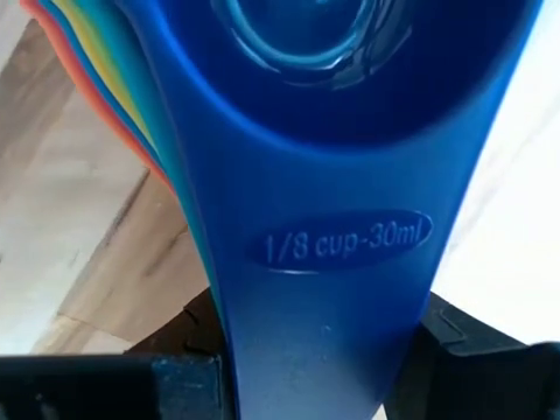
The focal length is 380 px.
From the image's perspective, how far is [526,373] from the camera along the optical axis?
0.04 m

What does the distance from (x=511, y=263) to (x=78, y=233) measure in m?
0.17

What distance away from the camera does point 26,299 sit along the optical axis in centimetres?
11.7

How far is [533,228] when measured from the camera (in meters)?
0.16

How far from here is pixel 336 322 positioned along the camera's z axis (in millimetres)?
65

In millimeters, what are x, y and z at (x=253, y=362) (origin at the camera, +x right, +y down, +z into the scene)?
(-5, 28, 68)

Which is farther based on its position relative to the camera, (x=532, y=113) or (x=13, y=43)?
(x=532, y=113)

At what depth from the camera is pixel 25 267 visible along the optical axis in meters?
0.11

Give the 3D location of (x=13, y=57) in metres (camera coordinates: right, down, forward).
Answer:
(-0.070, -0.040, 0.097)

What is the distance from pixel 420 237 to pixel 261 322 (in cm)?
2.9

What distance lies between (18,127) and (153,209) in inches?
1.69

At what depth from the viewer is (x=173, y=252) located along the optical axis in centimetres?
12.5

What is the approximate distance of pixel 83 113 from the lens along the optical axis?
106 millimetres

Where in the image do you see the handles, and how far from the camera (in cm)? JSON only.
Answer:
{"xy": [343, 291], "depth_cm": 6.2}

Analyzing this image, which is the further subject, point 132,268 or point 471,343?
point 132,268

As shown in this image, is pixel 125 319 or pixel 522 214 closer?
pixel 125 319

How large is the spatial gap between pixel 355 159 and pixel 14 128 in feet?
0.33

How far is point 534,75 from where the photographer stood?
13.8 centimetres
